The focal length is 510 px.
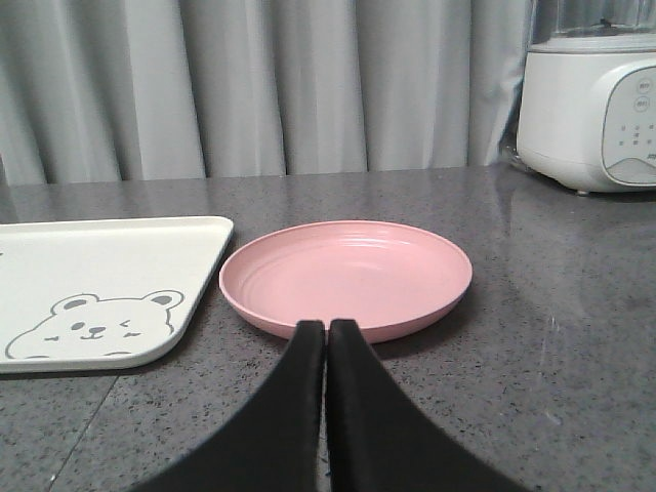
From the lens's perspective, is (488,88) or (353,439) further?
(488,88)

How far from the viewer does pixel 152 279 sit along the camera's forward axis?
0.451m

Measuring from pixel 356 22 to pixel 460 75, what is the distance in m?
0.172

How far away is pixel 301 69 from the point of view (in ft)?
2.525

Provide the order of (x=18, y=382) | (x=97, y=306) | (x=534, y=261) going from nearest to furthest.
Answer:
(x=18, y=382) < (x=97, y=306) < (x=534, y=261)

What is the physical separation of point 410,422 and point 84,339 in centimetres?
34.8

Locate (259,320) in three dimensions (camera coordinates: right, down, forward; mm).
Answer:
(-45, 58, 336)

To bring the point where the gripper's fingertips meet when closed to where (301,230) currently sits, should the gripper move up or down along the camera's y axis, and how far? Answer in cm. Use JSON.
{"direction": "up", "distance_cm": 3.2}

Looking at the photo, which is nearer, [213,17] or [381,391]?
[381,391]

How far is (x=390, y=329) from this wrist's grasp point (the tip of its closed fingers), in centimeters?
20.9

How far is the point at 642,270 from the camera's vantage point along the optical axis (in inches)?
17.32

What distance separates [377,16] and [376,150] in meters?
0.194

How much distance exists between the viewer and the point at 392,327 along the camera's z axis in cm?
32.3

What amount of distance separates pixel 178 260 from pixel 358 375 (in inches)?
16.55

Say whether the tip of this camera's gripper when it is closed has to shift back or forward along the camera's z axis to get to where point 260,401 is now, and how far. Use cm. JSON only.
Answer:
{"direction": "back", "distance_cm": 3.9}

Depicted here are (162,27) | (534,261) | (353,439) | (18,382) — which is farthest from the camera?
(162,27)

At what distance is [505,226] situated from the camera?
1.812 feet

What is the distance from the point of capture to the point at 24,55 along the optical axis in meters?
0.759

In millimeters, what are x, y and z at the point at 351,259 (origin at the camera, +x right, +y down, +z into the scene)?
(21, 26, 463)

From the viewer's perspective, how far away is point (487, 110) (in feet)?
2.558

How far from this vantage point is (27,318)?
15.65 inches

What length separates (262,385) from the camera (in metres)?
0.086

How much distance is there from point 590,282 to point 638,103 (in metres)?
0.251

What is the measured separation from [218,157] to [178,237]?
0.299 m

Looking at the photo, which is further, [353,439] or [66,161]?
[66,161]

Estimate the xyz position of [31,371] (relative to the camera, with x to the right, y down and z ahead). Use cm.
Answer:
(-19.4, 9.1, 33.6)

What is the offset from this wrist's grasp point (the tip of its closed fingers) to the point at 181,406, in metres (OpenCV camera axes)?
(-0.086, 0.073, 0.182)
